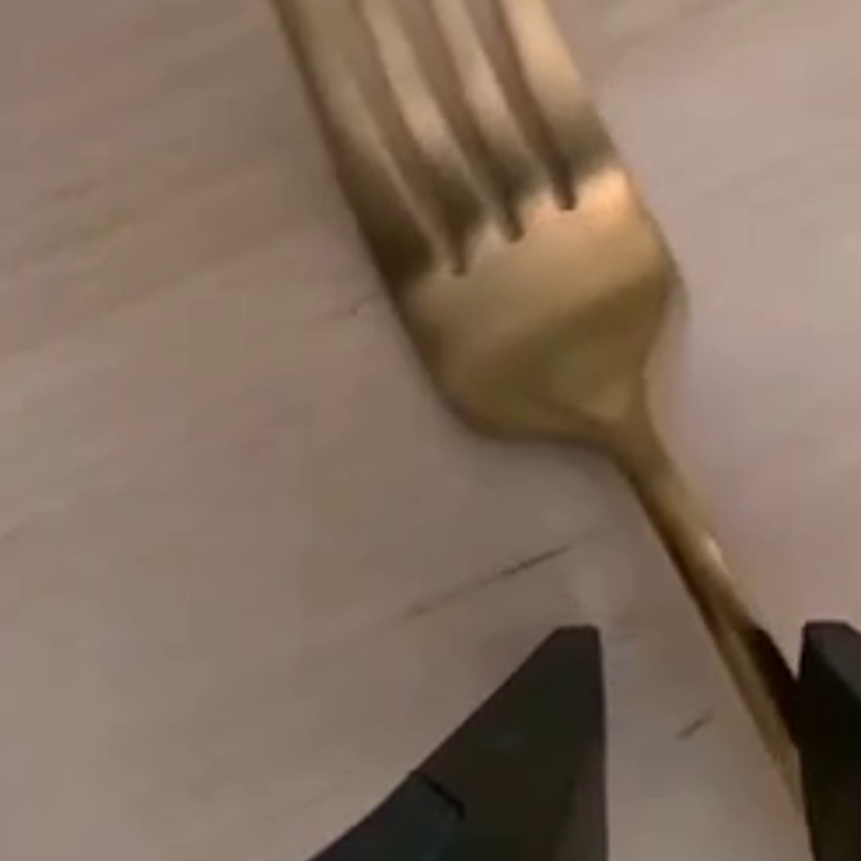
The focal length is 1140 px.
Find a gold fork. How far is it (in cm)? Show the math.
Position in the image: (509, 243)
Opposite edges: (429, 377), (674, 265)
Apparent size = √((674 - 429)² + (377 - 265)²) = 269 px
Real size ≈ 2.3 cm
Depth = focal length · real size / apparent size = 1140 · 2.3 / 269 = 9.7 cm
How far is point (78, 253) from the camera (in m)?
0.090
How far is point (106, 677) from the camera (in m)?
0.097
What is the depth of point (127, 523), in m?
0.095
